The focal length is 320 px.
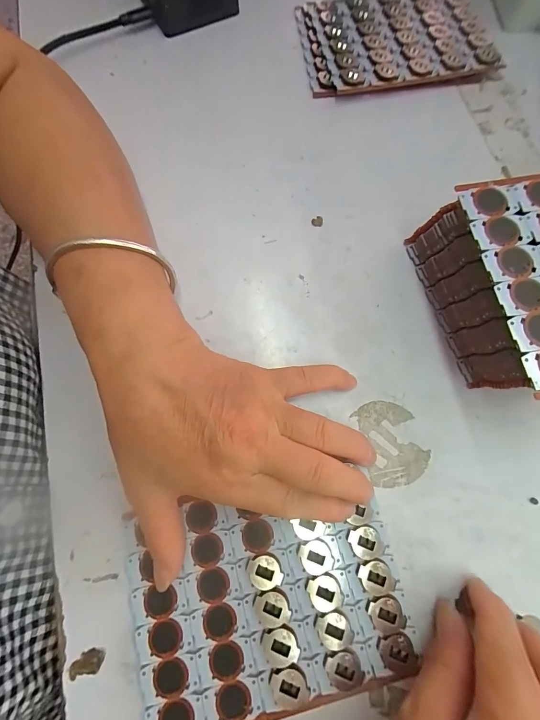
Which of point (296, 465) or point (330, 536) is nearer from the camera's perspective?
point (296, 465)

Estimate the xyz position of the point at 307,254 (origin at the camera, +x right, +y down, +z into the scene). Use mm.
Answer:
(28, -79, 239)

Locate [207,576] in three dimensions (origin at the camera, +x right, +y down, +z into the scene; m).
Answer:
(-0.036, 0.124, 0.190)

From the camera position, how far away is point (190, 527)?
195 millimetres

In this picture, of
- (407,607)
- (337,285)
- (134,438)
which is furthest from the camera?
(337,285)

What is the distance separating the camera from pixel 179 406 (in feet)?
0.530

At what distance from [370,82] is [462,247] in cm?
18.8

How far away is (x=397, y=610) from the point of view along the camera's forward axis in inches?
7.17

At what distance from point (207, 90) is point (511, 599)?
1.834ft

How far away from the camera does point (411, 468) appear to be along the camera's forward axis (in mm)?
204

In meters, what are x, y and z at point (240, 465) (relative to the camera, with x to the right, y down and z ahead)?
(-0.014, 0.051, 0.158)

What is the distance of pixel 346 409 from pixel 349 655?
5.16 inches

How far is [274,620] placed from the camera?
0.181 meters

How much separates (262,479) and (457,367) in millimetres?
152

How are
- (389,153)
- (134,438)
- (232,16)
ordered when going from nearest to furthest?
(134,438) → (389,153) → (232,16)

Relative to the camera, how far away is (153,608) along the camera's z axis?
0.186m

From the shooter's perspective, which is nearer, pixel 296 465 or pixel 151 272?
pixel 296 465

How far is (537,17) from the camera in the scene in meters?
0.271

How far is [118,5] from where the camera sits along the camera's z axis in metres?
0.307

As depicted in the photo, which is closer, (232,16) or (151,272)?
(151,272)

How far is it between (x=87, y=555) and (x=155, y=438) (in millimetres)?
98

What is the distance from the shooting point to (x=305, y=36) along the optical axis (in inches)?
11.61

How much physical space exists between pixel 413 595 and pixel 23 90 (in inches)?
14.13
